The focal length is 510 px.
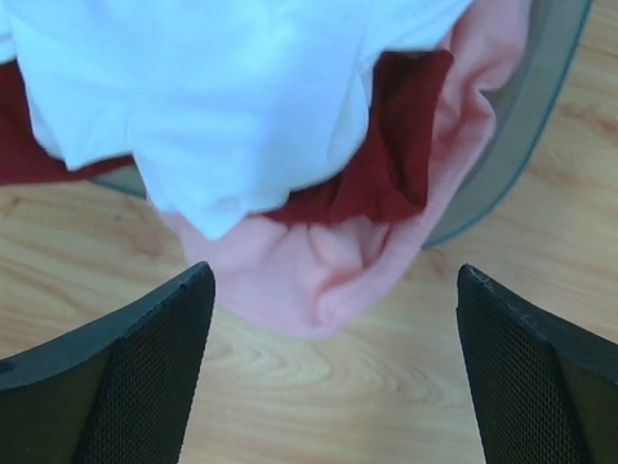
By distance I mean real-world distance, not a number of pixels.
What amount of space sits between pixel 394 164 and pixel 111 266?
0.21m

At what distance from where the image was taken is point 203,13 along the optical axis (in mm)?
189

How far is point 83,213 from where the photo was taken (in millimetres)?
329

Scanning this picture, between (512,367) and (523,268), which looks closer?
(512,367)

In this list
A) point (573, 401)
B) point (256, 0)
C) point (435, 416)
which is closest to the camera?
point (573, 401)

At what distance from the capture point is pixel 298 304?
9.24 inches

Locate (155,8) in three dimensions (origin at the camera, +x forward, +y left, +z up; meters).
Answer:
(0.189, 0.058, 0.084)

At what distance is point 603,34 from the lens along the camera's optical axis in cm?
27.7

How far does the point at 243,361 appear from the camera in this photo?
0.33 m

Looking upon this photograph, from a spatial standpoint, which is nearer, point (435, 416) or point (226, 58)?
point (226, 58)

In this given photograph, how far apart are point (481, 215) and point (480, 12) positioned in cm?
9.3

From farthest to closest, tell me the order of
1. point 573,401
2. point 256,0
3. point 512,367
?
point 256,0 → point 512,367 → point 573,401

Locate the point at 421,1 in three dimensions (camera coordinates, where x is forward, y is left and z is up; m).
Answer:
(0.192, -0.044, 0.091)

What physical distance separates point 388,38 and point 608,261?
207 mm

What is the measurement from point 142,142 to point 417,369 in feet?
0.72

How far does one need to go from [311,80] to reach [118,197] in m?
0.19

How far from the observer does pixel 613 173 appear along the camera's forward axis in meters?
0.29

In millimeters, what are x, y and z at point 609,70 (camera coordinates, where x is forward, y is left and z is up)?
(280, -176, 95)

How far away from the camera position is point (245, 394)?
0.34 meters

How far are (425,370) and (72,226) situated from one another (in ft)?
0.80

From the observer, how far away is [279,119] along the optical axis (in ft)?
0.62

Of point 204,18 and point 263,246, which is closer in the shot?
point 204,18

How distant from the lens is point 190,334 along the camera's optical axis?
0.418 feet
